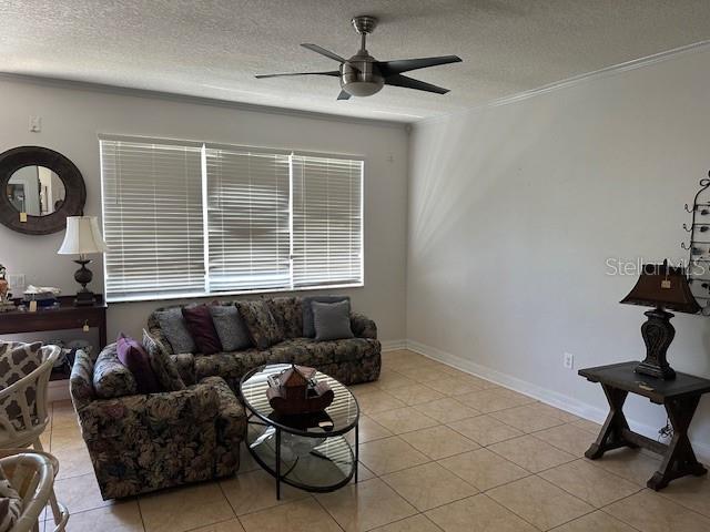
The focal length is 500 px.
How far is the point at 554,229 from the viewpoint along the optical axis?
4246 millimetres

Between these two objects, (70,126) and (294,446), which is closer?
(294,446)

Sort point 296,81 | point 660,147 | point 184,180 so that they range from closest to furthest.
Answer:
point 660,147 < point 296,81 < point 184,180

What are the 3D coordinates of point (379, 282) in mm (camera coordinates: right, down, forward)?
(298, 192, 5992)

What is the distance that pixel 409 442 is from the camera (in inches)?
139

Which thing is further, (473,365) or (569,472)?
(473,365)

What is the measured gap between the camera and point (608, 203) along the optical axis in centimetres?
381

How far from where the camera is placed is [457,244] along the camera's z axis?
5.32 meters

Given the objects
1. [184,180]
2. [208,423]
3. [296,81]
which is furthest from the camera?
[184,180]

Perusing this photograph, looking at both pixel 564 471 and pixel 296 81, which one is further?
pixel 296 81

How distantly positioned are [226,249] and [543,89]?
3.28 meters

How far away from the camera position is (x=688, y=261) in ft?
10.9

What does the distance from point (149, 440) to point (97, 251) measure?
6.36ft

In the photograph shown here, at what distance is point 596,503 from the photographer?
9.20 ft

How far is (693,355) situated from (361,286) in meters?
3.37

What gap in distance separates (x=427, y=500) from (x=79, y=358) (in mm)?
2170

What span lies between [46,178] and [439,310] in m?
4.02

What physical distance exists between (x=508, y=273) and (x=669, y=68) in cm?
204

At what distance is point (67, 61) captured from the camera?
3.69m

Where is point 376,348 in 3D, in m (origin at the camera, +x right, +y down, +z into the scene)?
(0.21, 0.80, 4.84)

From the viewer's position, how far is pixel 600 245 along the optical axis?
12.7 feet

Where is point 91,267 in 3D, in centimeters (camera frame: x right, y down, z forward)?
(-235, 1, 447)

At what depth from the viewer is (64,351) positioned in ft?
13.5
